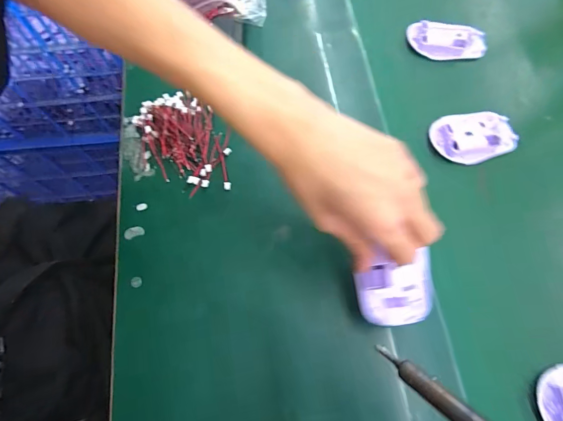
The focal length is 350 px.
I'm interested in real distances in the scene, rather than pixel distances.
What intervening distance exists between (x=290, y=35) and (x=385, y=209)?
320mm

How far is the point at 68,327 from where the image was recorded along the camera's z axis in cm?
36.9

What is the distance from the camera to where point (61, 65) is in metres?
0.588

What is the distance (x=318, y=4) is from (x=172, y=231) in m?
0.361

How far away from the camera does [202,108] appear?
1.348 feet

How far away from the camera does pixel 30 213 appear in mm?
422

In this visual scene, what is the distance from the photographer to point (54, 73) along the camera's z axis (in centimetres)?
60.1

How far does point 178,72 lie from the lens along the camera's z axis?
0.231 m

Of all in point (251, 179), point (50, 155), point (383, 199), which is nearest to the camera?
point (383, 199)

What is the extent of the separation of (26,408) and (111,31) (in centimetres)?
34.8

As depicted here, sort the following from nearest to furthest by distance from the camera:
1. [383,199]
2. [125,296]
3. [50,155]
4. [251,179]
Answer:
1. [383,199]
2. [125,296]
3. [251,179]
4. [50,155]

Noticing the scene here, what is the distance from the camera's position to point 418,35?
441 mm

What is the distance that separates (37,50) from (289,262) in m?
0.540

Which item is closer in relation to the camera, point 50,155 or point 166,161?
point 166,161

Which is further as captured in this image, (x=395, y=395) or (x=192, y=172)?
(x=192, y=172)

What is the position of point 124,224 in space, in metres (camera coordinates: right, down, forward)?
(-0.164, 0.015, 0.362)

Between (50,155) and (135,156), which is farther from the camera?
(50,155)

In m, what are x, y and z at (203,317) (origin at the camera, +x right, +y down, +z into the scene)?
(-0.073, 0.100, 0.325)

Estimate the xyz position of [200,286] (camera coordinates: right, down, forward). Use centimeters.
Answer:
(-7.9, 7.3, 33.6)

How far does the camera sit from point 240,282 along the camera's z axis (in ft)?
1.109

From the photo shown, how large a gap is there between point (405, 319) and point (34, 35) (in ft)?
2.112

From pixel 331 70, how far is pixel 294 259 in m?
0.252

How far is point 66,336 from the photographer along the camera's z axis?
36.4 cm
